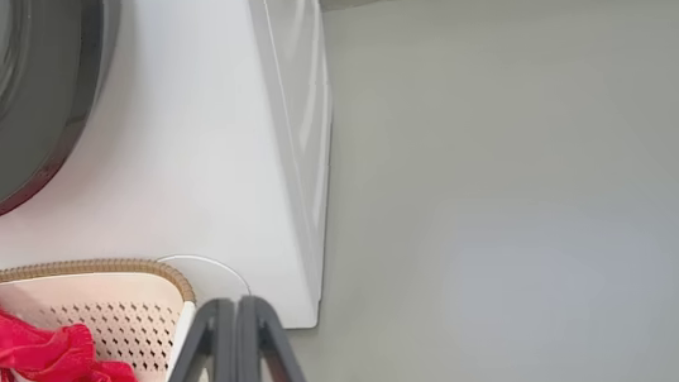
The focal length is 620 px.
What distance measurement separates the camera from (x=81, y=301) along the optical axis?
22.79 inches

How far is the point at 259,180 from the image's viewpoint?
50.8 centimetres

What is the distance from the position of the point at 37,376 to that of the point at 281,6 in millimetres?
384

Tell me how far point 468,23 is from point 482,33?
0.048 metres

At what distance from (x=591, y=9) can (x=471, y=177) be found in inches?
18.73

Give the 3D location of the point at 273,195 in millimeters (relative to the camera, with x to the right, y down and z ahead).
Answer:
(-55, 4, 518)

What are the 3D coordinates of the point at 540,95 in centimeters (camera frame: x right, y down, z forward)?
(27.5, -13.0, 96.2)

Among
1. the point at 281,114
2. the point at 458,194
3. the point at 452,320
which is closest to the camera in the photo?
the point at 281,114

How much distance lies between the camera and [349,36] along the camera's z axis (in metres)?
1.206

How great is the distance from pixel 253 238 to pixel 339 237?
0.784 feet

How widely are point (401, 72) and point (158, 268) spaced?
0.644 m

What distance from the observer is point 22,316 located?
58.4cm

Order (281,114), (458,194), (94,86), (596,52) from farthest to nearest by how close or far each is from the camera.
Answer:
(596,52) > (458,194) > (281,114) > (94,86)

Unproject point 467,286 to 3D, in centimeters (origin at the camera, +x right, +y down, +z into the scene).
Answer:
(13.3, 10.4, 69.4)

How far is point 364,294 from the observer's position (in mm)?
699

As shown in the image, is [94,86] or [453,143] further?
[453,143]

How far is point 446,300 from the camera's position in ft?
2.240

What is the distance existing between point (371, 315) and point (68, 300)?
0.319 meters

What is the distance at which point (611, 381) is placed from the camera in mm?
590

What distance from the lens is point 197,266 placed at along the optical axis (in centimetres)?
57.1

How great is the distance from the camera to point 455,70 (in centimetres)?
105.4

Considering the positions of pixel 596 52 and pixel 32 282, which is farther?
pixel 596 52
